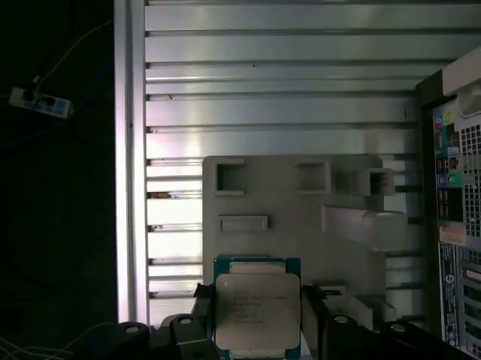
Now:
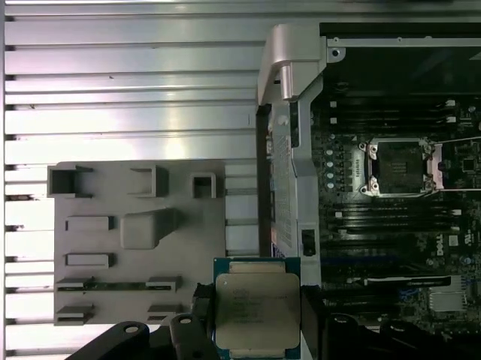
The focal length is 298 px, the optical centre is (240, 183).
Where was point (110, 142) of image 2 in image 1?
[259, 135]
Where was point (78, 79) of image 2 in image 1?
[222, 67]
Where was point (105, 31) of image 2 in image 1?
[250, 16]
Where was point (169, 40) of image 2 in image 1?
[319, 26]
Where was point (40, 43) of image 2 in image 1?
[182, 28]
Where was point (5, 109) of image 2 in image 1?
[145, 99]
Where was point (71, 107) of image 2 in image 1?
[215, 97]
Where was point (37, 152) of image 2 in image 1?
[180, 146]
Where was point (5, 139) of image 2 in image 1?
[145, 132]
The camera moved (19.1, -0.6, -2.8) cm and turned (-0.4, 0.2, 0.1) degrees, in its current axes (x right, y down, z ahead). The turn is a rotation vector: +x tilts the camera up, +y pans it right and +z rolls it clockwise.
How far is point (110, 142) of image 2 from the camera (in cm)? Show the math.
In image 1: (259, 135)
Lens distortion: small
Corrected for the turn = (259, 135) rotated by (0.4, -0.2, -0.1) degrees = (258, 133)
Disparity in x = 258 - 110 = 148 px
Pixels from centre = 258 - 240 = 18 px
Depth = (focal length * move right - pixels from centre * move ahead) / disparity = (298 * 19.1 - 18 * (-2.8)) / 148 = (5691.8 - (-50.4)) / 148 = 5742.2 / 148 = 38.8 cm
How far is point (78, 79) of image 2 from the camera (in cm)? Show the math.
In image 1: (222, 67)
Lens distortion: small
Corrected for the turn = (222, 67) rotated by (0.4, -0.2, -0.1) degrees = (221, 65)
Disparity in x = 221 - 78 = 143 px
Pixels from centre = 221 - 240 = -19 px
Depth = (focal length * move right - pixels from centre * move ahead) / disparity = (298 * 19.1 - (-19) * (-2.8)) / 143 = (5691.8 - 53.2) / 143 = 5638.6 / 143 = 39.4 cm
